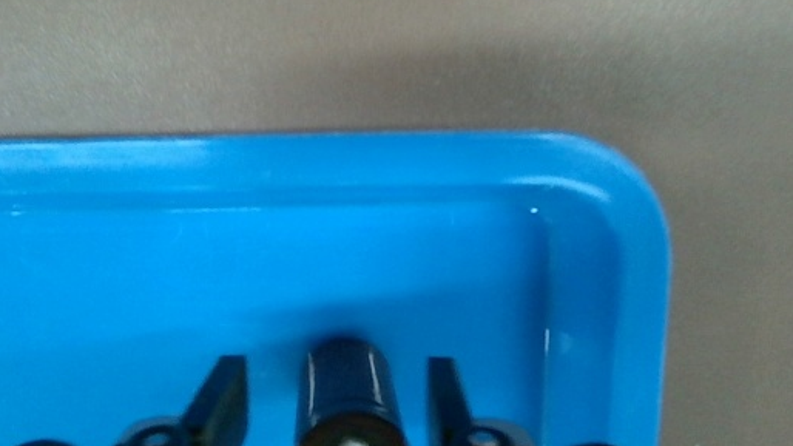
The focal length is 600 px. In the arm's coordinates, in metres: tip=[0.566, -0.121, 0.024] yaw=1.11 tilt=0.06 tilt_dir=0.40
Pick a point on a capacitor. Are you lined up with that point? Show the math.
Capacitor: pixel (349, 429)
Going straight down, the gripper lands at: (334, 410)
Gap right in the image ≈ 0.004 m
Gap up in the image ≈ 0.004 m
Image right, in the arm's axes = (cos(yaw), sin(yaw)) = (cos(1.11), sin(1.11)) = (0.445, 0.896)
Image up, in the arm's axes = (-sin(yaw), cos(yaw)) = (-0.896, 0.445)
Move = gap right × image right + gap up × image up = 0.004 × (0.445, 0.896) + 0.004 × (-0.896, 0.445) = (-0.002, 0.005) m
New position = tip + move = (0.566, -0.121) + (-0.002, 0.005) = (0.564, -0.116) m
Length of the move = √((-0.002)² + 0.005²) = 0.005 m
Lined up (within 0.02 m)? 0.005 < 0.02, so yes
